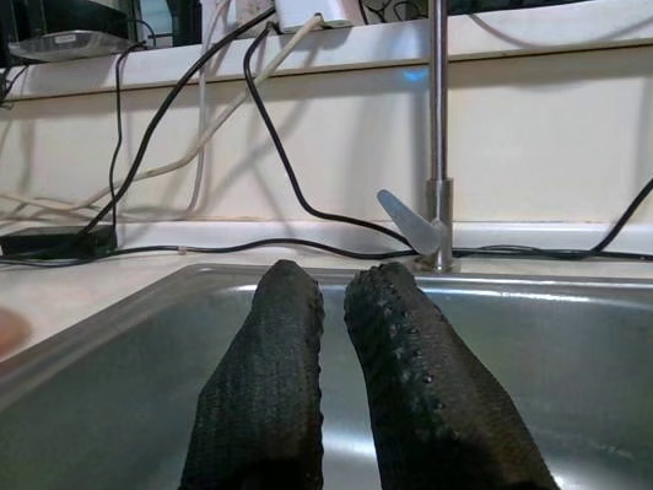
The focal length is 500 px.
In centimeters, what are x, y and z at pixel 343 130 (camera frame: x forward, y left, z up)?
(52.9, -1.8, 12.3)

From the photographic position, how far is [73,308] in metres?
0.418

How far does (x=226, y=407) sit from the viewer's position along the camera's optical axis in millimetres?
62

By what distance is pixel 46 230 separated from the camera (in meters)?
0.607

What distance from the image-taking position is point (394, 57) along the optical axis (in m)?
0.470

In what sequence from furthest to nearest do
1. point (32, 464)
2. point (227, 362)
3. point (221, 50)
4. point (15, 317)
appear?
point (221, 50)
point (15, 317)
point (32, 464)
point (227, 362)

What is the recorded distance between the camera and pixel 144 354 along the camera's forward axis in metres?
0.397

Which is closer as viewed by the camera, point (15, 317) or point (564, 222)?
point (15, 317)

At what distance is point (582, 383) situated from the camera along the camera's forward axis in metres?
0.408

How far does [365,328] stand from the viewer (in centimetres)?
8.8

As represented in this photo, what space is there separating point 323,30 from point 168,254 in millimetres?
308

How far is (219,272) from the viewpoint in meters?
0.502

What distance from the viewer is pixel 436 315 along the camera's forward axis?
0.079 meters

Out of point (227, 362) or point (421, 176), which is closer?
point (227, 362)

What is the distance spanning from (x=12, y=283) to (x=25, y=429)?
0.261 m

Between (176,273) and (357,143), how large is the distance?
23.6 centimetres

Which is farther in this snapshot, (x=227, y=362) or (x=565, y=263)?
(x=565, y=263)

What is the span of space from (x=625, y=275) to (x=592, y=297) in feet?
0.210

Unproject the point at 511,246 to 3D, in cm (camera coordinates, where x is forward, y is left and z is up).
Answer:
(49.7, -18.4, -0.1)

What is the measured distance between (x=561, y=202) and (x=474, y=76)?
150 mm

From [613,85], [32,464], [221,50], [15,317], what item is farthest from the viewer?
[221,50]

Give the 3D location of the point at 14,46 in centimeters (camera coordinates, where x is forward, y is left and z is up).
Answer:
(53.3, 35.3, 22.5)

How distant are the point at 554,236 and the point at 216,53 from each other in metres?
0.391
